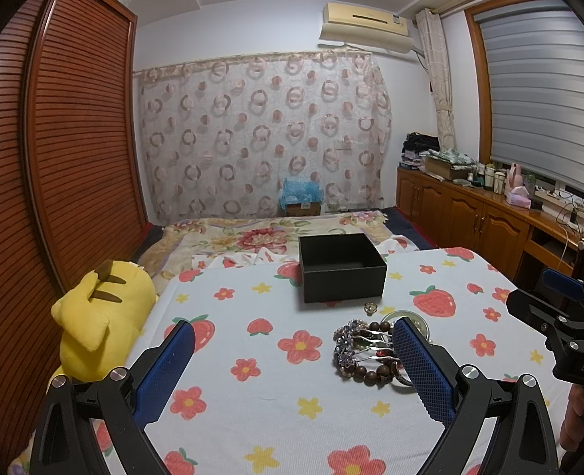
Q: Is a yellow plush toy in the frame? Return a boolean.
A: true
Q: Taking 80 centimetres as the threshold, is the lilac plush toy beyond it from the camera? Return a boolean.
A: not in this picture
Q: What's the distance from my viewpoint to the surface at (131, 242)? A rough figure will do.
A: around 105 centimetres
Q: the depth at the surface at (245, 292)? A rough figure will do.
A: around 41 centimetres
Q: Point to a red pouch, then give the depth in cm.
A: not in view
